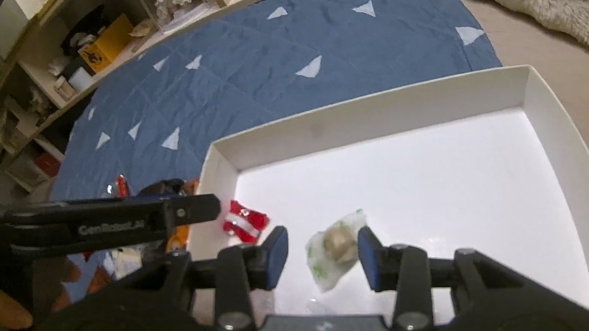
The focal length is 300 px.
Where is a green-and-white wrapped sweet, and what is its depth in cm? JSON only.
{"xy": [337, 250], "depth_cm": 21.6}
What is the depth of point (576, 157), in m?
0.168
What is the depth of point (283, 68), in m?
0.379
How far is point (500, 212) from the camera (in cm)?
20.6
